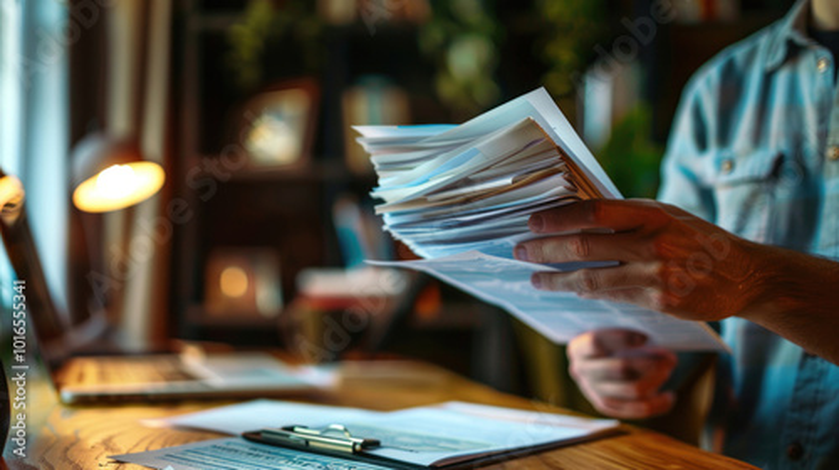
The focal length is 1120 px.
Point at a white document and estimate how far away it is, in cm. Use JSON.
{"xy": [557, 306], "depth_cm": 87.4}
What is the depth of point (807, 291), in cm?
79.4
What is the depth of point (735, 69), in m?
1.14
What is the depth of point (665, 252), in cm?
74.1
